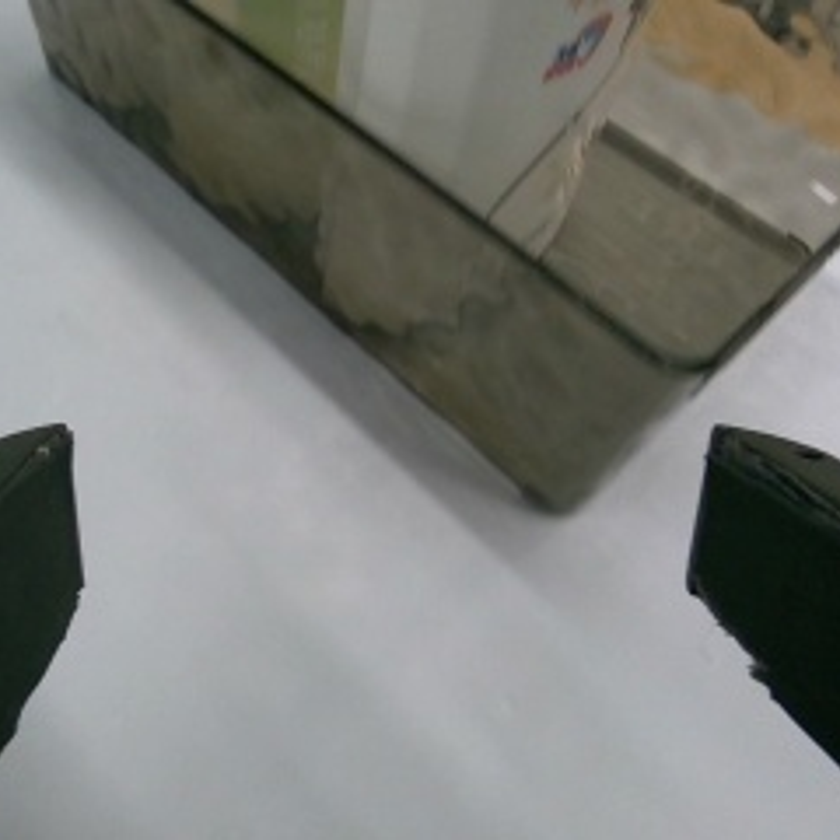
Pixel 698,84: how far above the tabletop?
31 mm

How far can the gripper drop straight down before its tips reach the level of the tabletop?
94 mm

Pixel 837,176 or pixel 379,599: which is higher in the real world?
pixel 837,176

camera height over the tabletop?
194 mm

